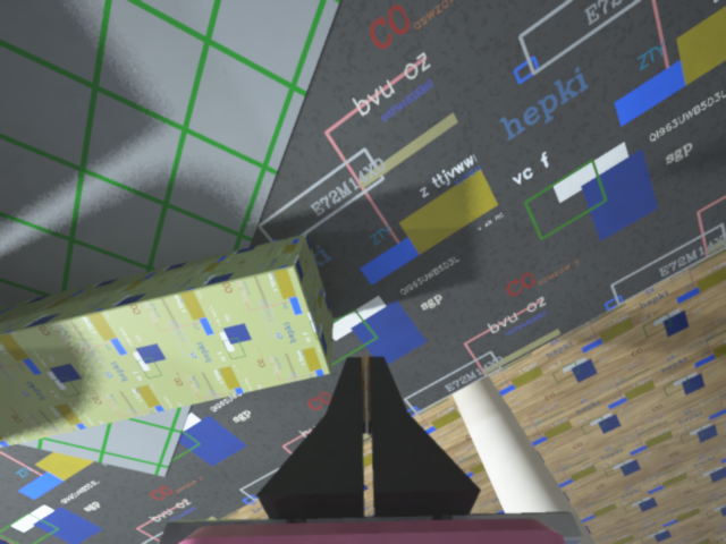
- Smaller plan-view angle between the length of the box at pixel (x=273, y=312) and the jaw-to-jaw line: 11 deg
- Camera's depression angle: 67 deg
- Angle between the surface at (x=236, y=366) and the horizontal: 0 deg
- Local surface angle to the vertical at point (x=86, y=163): 90 deg
